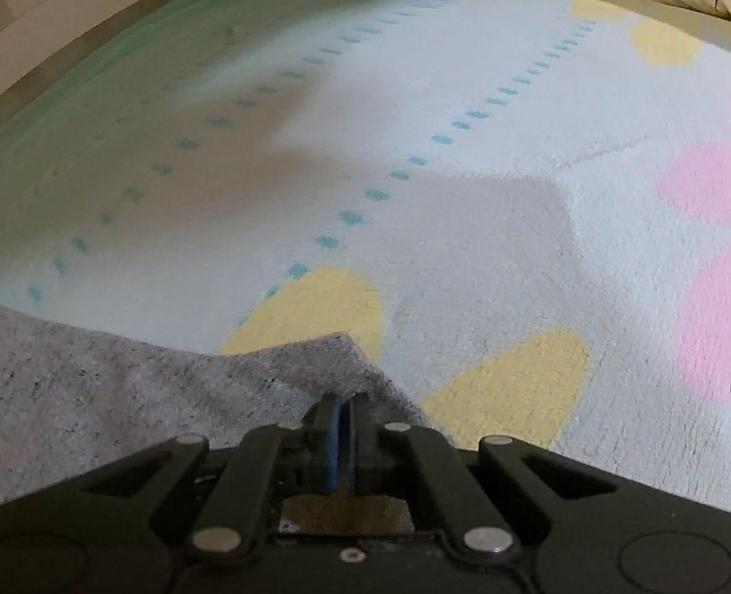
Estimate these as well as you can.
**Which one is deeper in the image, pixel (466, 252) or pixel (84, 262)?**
Pixel (84, 262) is further.

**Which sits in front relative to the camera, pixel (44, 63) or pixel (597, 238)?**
Pixel (597, 238) is in front.

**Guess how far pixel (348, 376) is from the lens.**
The camera is 14.8 cm from pixel (348, 376).

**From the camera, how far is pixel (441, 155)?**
Roughly 23.9 cm from the viewpoint.

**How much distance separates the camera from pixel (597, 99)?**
24.6 cm.

